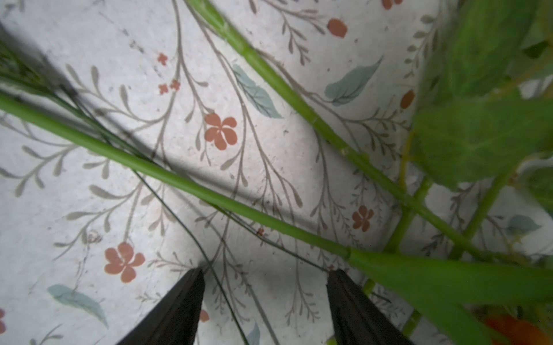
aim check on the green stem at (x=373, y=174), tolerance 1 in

Nope

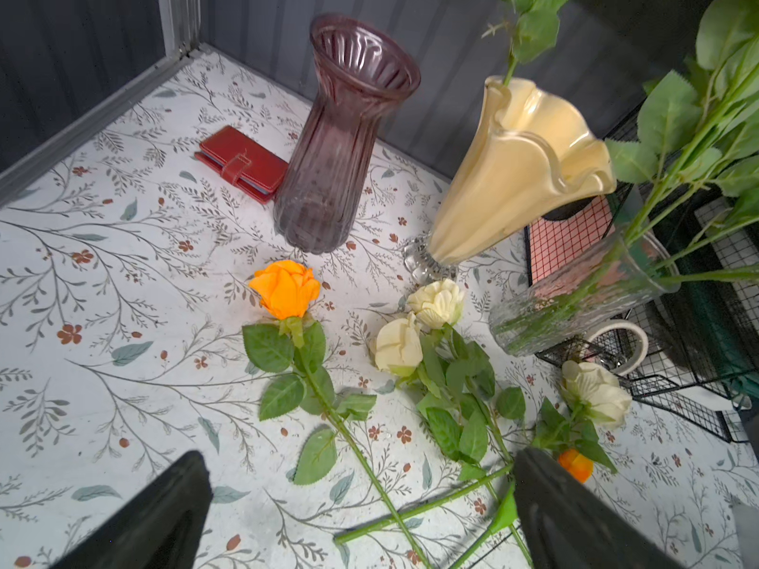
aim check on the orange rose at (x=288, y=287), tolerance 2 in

Nope

